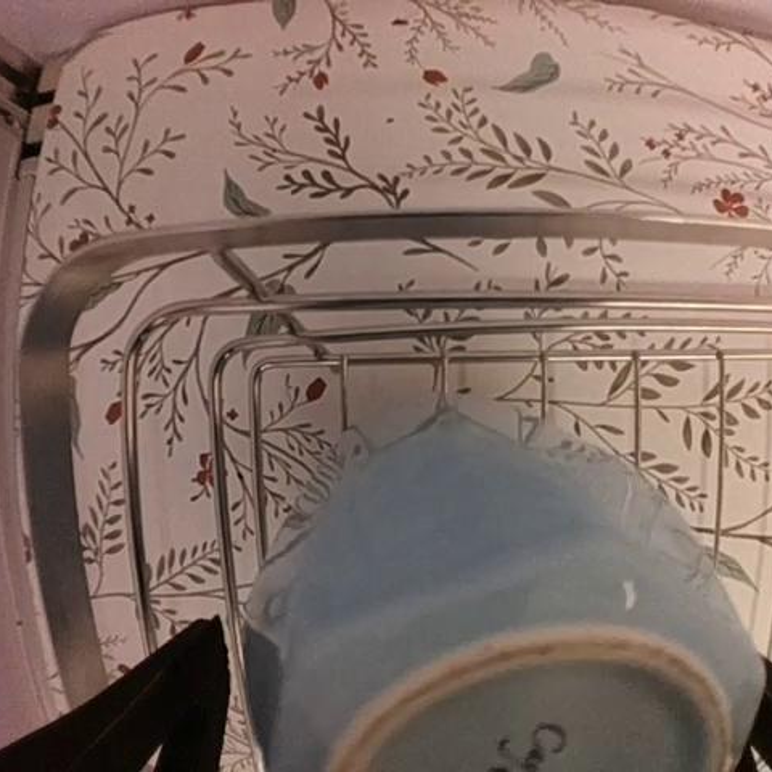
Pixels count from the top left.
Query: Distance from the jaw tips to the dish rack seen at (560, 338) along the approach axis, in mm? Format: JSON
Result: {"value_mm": 113}
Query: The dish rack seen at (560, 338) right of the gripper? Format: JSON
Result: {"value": true}
